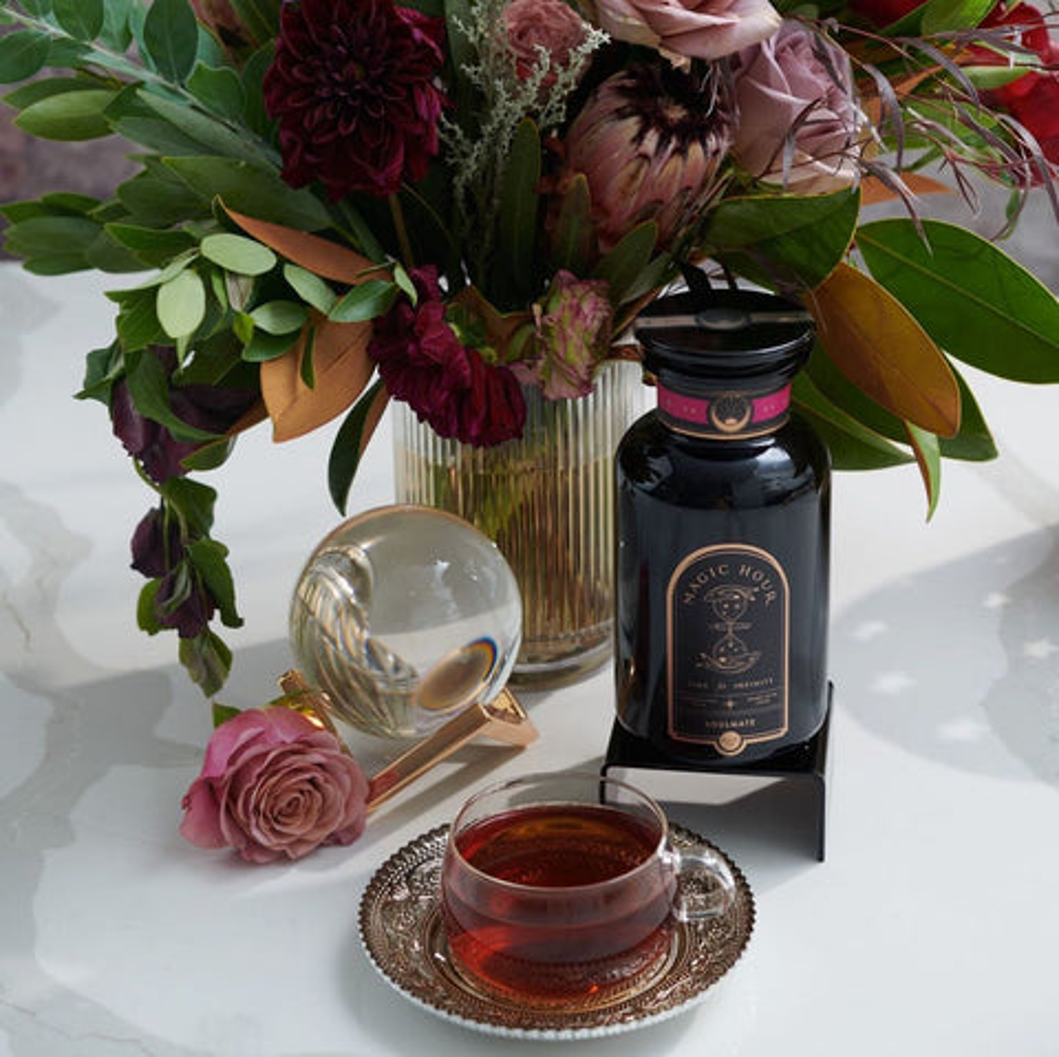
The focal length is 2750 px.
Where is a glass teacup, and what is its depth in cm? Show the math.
Location: (570, 888)
Edge pixels: (442, 899), (731, 877)
Size in the image = sqrt((731 - 442)^2 + (899 - 877)^2) = 290 px
Actual size: about 10.7 cm
Depth = focal length * actual size / size in the image = 2750 * 10.7 / 290 = 101.5 cm
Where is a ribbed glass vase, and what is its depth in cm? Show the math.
Location: (539, 513)
Edge pixels: (526, 389), (574, 680)
Size in the image = sqrt((574 - 526)^2 + (680 - 389)^2) = 295 px
Actual size: about 13.2 cm
Depth = focal length * actual size / size in the image = 2750 * 13.2 / 295 = 123.1 cm
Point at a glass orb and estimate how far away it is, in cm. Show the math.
Location: (404, 618)
Edge pixels: (303, 671), (508, 566)
Size in the image = sqrt((508 - 303)^2 + (671 - 566)^2) = 230 px
Actual size: about 9.6 cm
Depth = focal length * actual size / size in the image = 2750 * 9.6 / 230 = 114.8 cm
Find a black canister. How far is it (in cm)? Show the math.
Location: (722, 537)
Edge pixels: (722, 762), (726, 290)
Size in the image = sqrt((726 - 722)^2 + (762 - 290)^2) = 472 px
Actual size: about 18.9 cm
Depth = focal length * actual size / size in the image = 2750 * 18.9 / 472 = 110.1 cm
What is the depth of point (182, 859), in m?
1.131
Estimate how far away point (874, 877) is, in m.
1.111
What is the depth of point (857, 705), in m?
1.239
